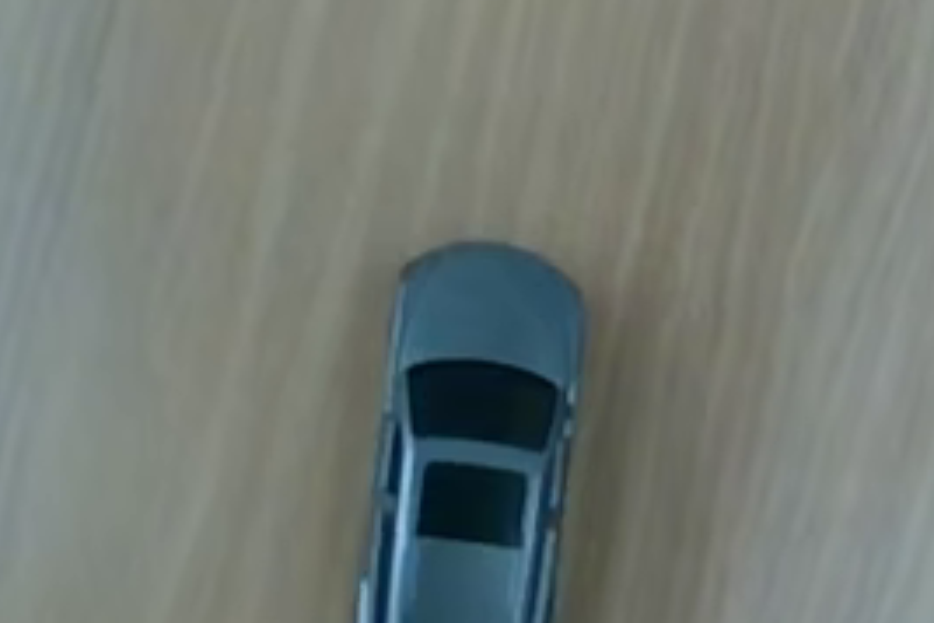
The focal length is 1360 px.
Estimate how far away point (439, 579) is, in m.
0.178
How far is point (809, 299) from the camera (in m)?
0.198
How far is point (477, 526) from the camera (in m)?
0.178
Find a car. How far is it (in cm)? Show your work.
Pixel: (477, 488)
Opposite edges: (373, 479), (564, 501)
Apparent span = sqrt((564 - 373)^2 + (501 - 479)^2) = 192 px
Physical span ≈ 2.5 cm
Distance = focal length * physical span / apparent span = 1360 * 2.5 / 192 = 17.7 cm
